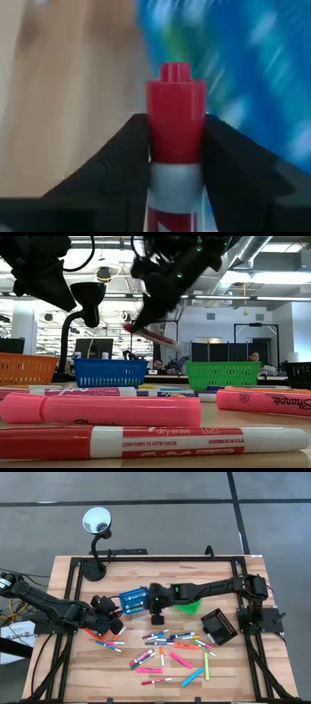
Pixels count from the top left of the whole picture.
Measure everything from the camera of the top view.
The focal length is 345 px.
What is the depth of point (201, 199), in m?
0.098
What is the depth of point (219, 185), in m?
0.085
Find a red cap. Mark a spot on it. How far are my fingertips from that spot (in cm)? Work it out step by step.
Where the fingertips would meet: at (176, 126), depth ≈ 10.9 cm
Red cap: at (174, 103), depth ≈ 9.5 cm
Forward = object depth - fingertip depth = 9.5 - 10.9 = -1.4 cm
Right of the fingertips ≈ -0.2 cm
Down from the fingertips ≈ -0.9 cm
Distance = sqrt(forward^2 + right^2 + down^2) = sqrt((-1.4)^2 + (-0.2)^2 + (-0.9)^2) = 1.7 cm
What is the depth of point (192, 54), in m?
0.229
